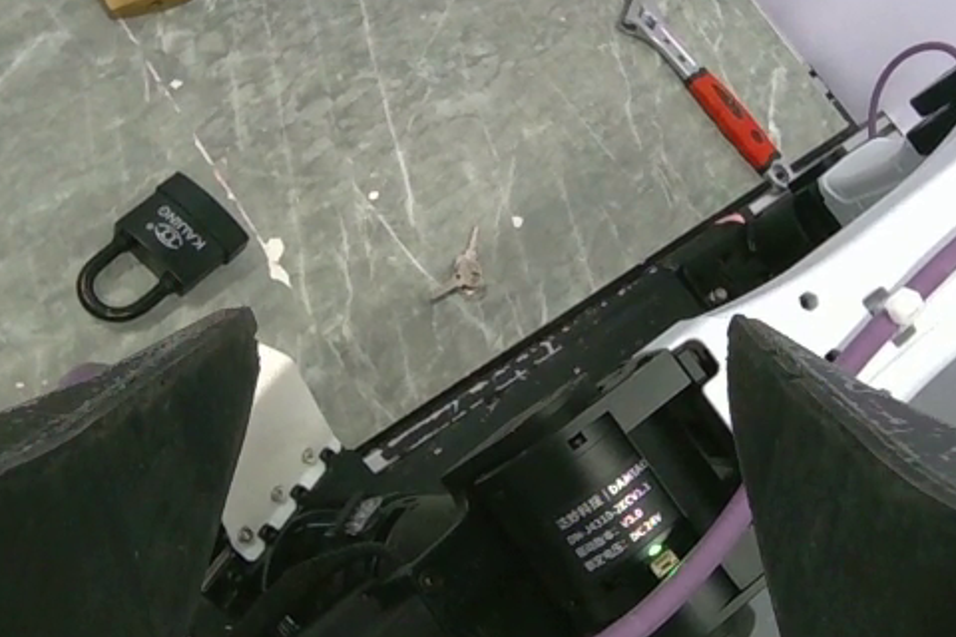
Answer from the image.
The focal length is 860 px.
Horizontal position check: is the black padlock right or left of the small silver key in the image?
Left

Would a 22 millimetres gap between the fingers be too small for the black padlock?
Yep

